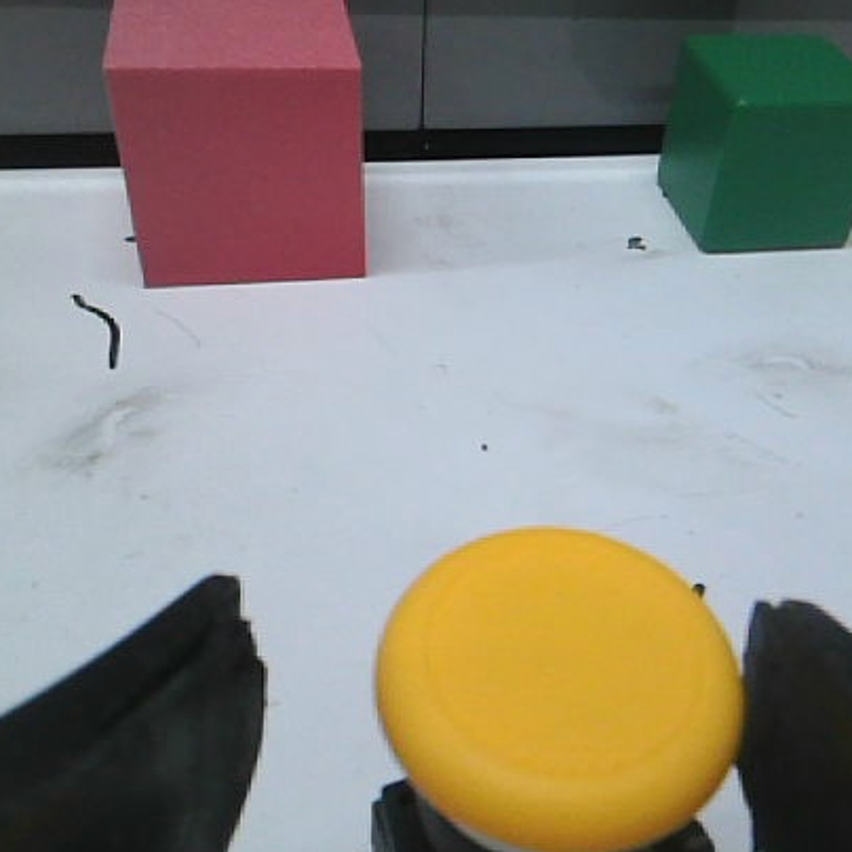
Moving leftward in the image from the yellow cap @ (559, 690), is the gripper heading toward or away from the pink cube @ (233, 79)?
toward
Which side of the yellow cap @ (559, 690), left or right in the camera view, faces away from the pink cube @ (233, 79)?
right
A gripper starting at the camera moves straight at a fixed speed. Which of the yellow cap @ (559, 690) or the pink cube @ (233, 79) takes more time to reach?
the pink cube
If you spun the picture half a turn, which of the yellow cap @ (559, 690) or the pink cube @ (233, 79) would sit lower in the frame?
the pink cube
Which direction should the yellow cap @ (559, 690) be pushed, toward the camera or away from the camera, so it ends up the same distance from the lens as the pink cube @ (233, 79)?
away from the camera
